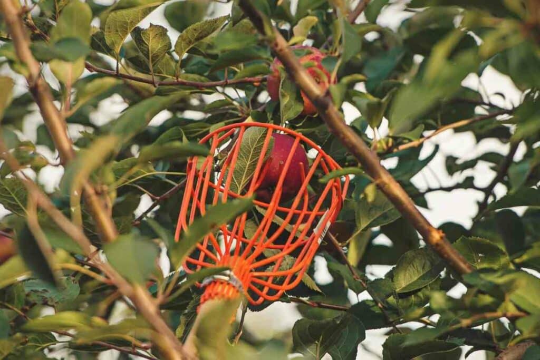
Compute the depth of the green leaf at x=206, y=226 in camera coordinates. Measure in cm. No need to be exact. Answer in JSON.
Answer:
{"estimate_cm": 89}
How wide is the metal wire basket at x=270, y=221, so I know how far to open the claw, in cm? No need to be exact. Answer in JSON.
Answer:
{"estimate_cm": 14}
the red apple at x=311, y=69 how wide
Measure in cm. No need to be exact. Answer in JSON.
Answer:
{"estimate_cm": 8}
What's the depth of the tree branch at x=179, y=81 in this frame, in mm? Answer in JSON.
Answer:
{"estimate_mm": 1354}
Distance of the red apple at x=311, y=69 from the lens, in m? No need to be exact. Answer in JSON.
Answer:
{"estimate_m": 1.23}
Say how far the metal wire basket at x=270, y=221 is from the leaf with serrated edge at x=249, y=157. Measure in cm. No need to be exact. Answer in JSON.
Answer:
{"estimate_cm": 8}
